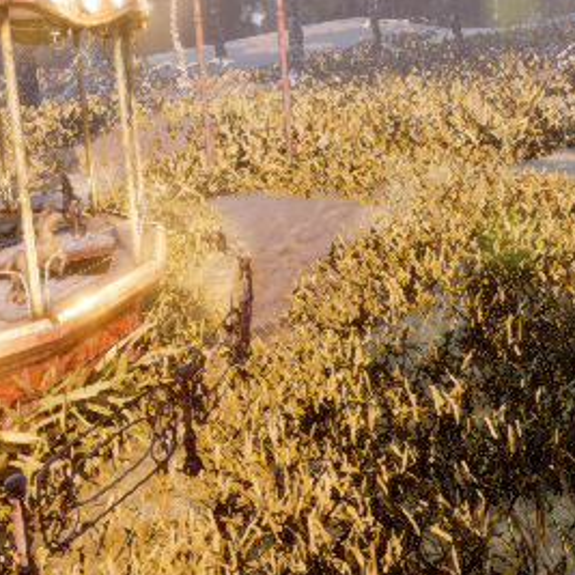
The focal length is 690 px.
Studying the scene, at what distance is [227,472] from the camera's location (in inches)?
308

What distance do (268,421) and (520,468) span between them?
3232 mm

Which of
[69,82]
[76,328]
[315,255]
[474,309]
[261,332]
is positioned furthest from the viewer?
[69,82]

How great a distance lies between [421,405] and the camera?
7.81 metres

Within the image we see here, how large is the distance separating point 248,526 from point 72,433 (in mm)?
2561

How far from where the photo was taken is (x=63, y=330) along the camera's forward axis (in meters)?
7.77

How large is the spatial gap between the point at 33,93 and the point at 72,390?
34232mm

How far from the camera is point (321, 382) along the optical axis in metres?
8.88

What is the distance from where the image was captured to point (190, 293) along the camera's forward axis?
38.3 feet

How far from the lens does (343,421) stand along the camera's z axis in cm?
782

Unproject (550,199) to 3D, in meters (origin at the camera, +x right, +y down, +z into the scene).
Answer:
(4.13, -1.42, 10.57)

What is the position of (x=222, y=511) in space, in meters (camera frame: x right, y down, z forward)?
(-0.58, 1.99, 7.16)

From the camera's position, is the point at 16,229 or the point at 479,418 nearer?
the point at 479,418

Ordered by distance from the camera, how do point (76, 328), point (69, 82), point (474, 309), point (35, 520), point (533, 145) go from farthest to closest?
1. point (69, 82)
2. point (533, 145)
3. point (474, 309)
4. point (76, 328)
5. point (35, 520)

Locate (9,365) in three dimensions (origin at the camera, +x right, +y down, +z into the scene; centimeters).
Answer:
(-290, 71, 779)

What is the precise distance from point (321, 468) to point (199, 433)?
1.74 m

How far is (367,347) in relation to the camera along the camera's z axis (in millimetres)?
9079

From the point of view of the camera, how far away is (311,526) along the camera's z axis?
6172 mm

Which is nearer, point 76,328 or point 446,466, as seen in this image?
point 446,466

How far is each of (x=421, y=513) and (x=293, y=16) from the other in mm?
56823

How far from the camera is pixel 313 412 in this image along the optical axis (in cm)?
825

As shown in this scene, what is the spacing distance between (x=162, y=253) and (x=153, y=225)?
1568mm

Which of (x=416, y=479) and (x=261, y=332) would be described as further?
(x=261, y=332)
